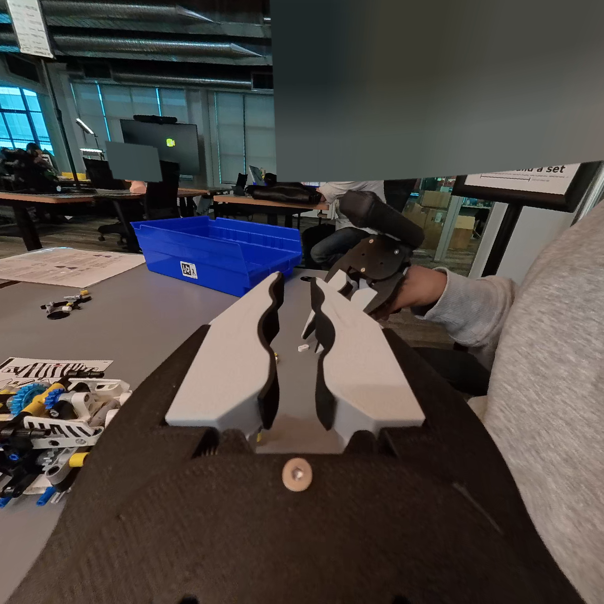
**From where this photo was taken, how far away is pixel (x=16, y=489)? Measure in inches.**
6.0 inches

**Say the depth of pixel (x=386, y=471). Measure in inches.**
2.0 inches

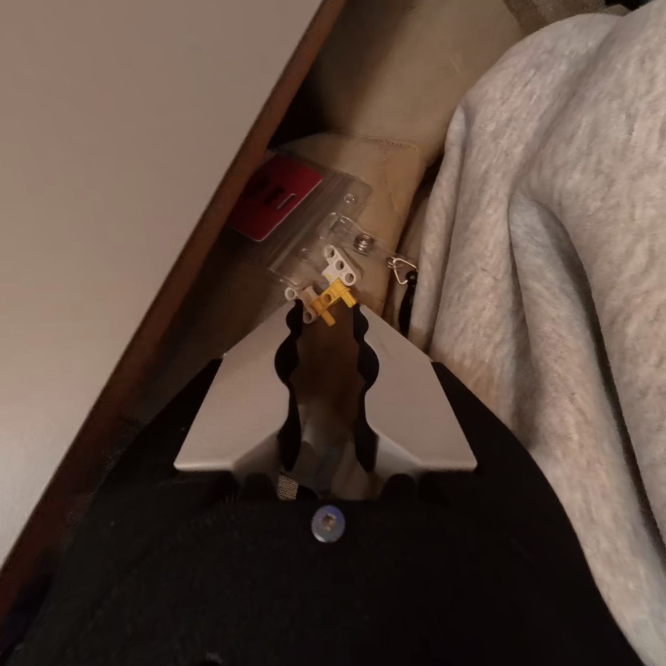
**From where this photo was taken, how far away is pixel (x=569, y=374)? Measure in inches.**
3.2 inches

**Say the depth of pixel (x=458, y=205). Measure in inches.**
4.8 inches

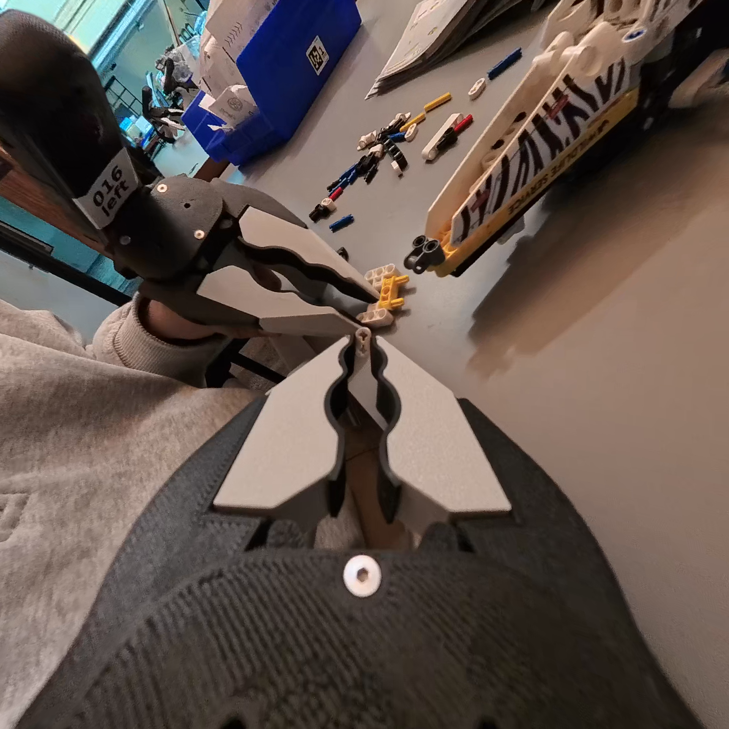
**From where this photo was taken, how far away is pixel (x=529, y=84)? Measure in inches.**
4.9 inches

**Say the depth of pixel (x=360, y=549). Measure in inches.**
7.3 inches

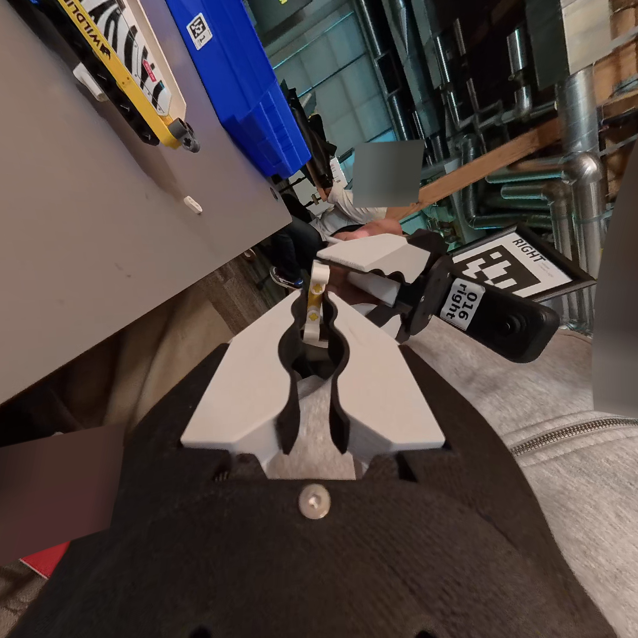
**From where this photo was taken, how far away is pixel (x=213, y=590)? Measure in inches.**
1.6 inches

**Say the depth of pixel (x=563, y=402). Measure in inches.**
8.5 inches

